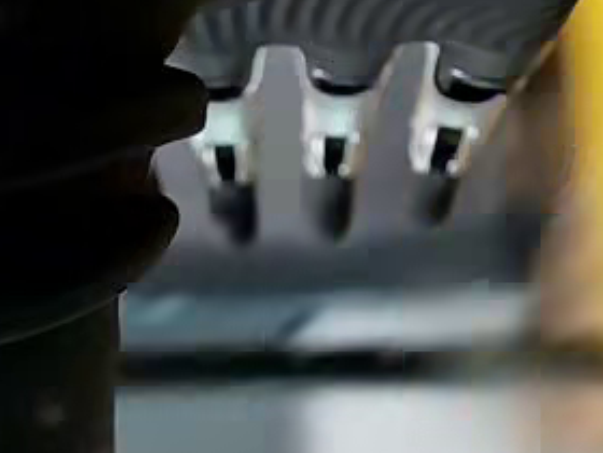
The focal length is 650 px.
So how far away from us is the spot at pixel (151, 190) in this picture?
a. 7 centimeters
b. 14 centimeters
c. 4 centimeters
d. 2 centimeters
a. 7 centimeters
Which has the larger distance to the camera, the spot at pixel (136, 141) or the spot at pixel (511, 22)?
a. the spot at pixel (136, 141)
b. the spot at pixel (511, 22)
b. the spot at pixel (511, 22)
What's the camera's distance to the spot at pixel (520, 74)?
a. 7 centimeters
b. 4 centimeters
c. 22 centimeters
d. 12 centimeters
d. 12 centimeters
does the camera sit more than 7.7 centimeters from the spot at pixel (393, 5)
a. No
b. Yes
b. Yes
